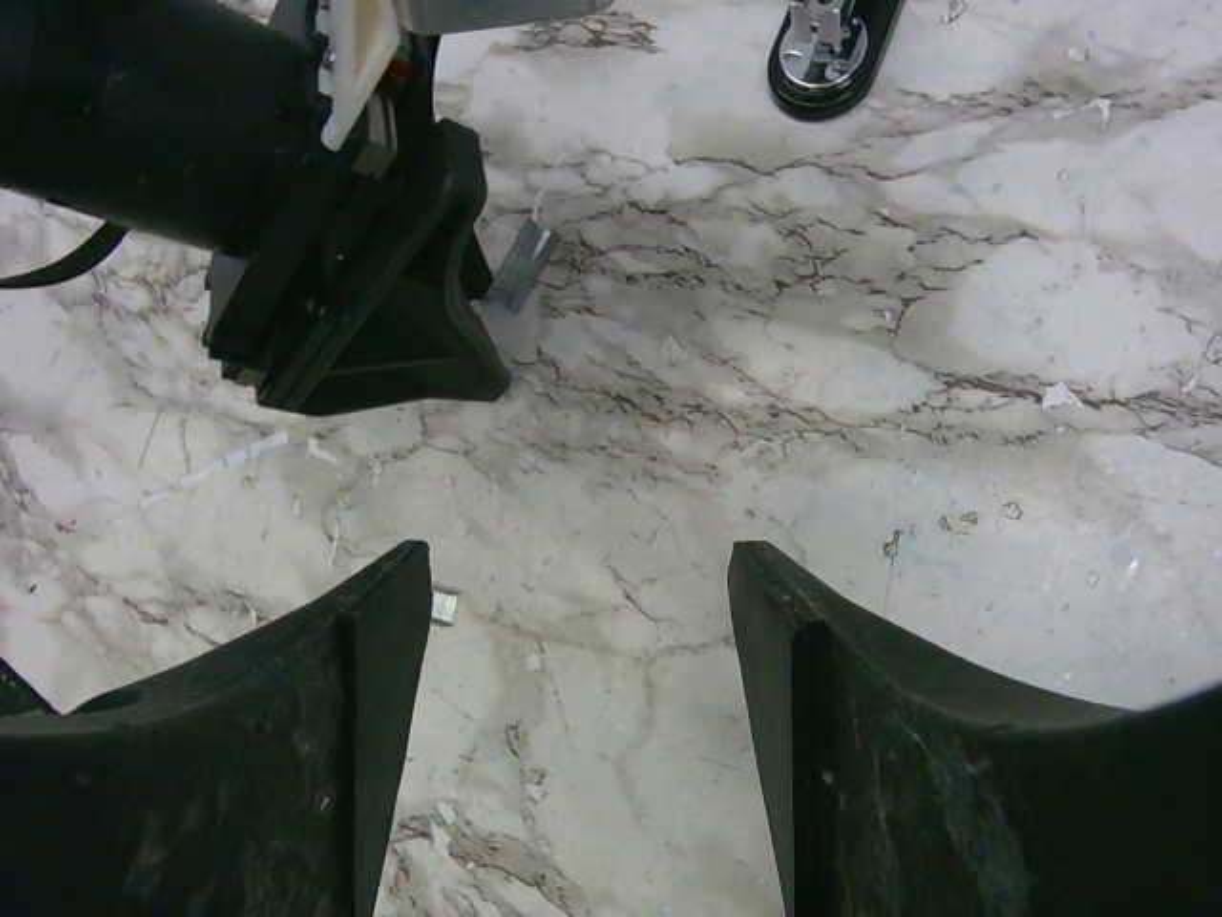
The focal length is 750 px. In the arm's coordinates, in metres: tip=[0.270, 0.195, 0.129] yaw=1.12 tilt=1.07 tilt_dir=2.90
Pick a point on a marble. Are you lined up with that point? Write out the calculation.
Marble: at (919, 323)
Spot straight below the gripper: (708, 563)
Gap right in the image ≈ 0.071 m
Gap up in the image ≈ 0.076 m
Image right, in the arm's axes = (cos(yaw), sin(yaw)) = (cos(1.12), sin(1.12)) = (0.436, 0.900)
Image up, in the arm's axes = (-sin(yaw), cos(yaw)) = (-0.900, 0.436)
Move = gap right × image right + gap up × image up = 0.071 × (0.436, 0.900) + 0.076 × (-0.900, 0.436) = (-0.037, 0.097) m
Target = tip + move = (0.270, 0.195) + (-0.037, 0.097) = (0.233, 0.292) m
Length of the move = √((-0.037)² + 0.097²) = 0.104 m
Lined up (within 0.02 m)? 0.104 ≥ 0.02, so no
